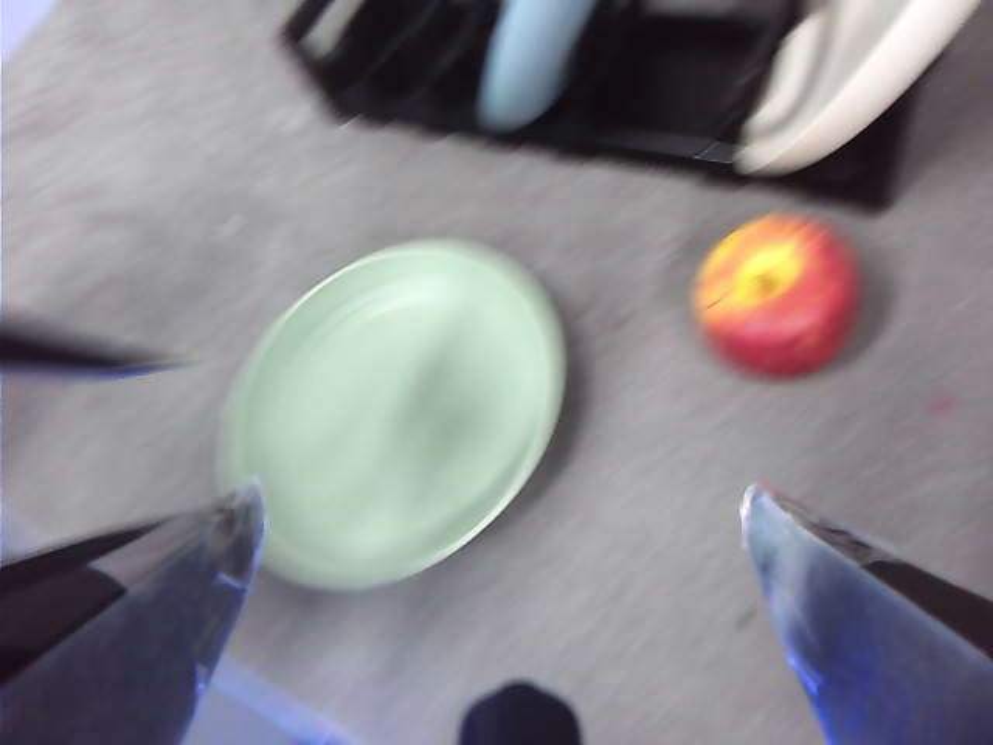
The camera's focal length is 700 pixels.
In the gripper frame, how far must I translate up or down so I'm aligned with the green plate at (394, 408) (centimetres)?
The gripper should go 10.1 cm down.
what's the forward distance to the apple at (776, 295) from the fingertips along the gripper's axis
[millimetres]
Roughly 186 mm.
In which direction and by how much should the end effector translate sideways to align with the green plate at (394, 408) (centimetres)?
Roughly 6.8 cm to the left.
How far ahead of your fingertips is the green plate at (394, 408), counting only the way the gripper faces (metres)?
0.267 m forward.
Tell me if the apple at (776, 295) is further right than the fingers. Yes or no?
Yes
